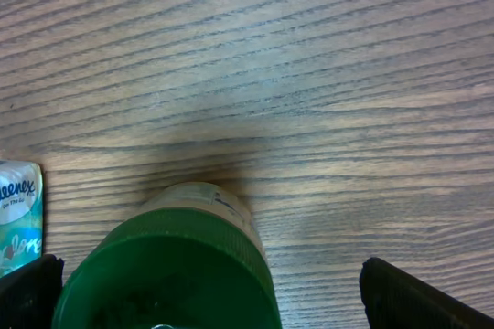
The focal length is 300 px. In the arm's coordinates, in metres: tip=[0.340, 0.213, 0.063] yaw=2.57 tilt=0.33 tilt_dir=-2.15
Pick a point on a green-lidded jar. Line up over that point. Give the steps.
Green-lidded jar: at (168, 273)
Going straight down, the gripper lands at: (218, 271)
Error right in the picture ≈ -0.012 m
Error up in the picture ≈ 0.010 m
Picture right, in the arm's axes = (cos(yaw), sin(yaw)) = (cos(2.57), sin(2.57)) = (-0.841, 0.541)
Picture up, in the arm's axes = (-sin(yaw), cos(yaw)) = (-0.541, -0.841)
Move = error right · picture right + error up · picture up = -0.012 · (-0.841, 0.541) + 0.010 · (-0.541, -0.841) = (0.005, -0.015) m
New position = tip + move = (0.340, 0.213) + (0.005, -0.015) = (0.345, 0.198) m
Length of the move = √(0.005² + (-0.015)²) = 0.016 m
Lined up already (within 0.02 m)? 0.016 < 0.02, so yes
